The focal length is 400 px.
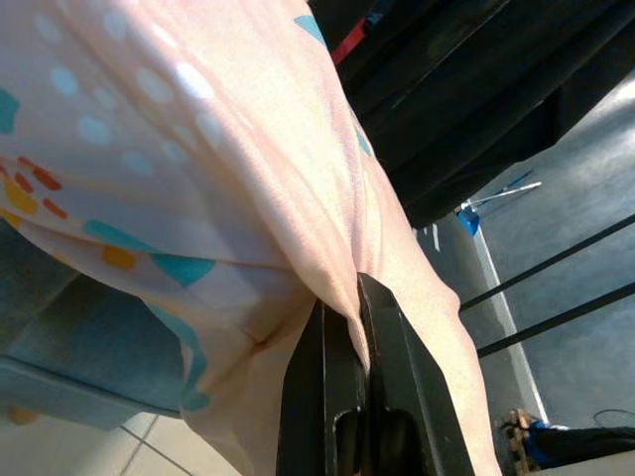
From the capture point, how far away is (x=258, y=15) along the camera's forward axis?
4.54 inches

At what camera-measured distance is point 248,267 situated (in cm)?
9.4

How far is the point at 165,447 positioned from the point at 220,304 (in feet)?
2.599

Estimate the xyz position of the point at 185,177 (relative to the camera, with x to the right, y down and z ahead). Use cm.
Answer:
(-2.7, -1.1, 8.3)

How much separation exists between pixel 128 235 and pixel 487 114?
66.8cm

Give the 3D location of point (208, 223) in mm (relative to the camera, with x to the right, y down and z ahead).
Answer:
(-24, -1, 90)

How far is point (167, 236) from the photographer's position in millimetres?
93

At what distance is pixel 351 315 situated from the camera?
7.8cm

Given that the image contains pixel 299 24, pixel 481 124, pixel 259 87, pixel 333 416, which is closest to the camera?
pixel 333 416

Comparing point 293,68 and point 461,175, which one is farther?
point 461,175

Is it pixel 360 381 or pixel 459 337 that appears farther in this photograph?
pixel 459 337

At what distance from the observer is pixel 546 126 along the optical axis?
2.242ft

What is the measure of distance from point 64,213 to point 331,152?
7.1cm

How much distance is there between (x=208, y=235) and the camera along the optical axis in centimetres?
9.1

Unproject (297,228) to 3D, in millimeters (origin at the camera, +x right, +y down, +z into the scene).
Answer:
(-4, 0, 74)

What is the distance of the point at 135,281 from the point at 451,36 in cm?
58.5

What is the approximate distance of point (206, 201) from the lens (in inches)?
3.40

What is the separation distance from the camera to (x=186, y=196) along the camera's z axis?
0.285 feet

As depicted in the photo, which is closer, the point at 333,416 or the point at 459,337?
the point at 333,416

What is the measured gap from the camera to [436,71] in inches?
23.00

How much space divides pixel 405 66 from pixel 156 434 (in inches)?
30.11

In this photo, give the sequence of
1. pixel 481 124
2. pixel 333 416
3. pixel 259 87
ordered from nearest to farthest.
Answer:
pixel 333 416 → pixel 259 87 → pixel 481 124

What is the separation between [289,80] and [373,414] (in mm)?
86
